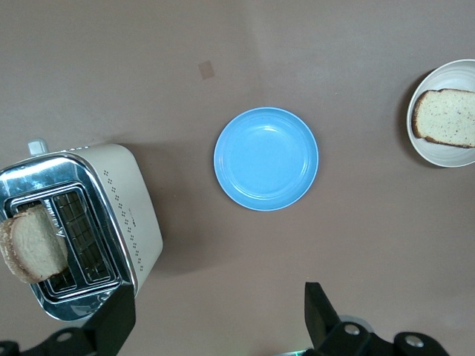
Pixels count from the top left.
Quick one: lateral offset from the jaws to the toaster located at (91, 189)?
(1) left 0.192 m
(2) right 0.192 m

1

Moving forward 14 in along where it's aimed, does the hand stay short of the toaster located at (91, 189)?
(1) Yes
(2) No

2

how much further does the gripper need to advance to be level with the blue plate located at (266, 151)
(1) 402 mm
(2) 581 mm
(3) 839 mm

1

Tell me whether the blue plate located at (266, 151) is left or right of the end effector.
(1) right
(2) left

1

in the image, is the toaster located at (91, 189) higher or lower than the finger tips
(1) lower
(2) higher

2

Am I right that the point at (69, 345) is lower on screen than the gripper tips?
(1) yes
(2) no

1

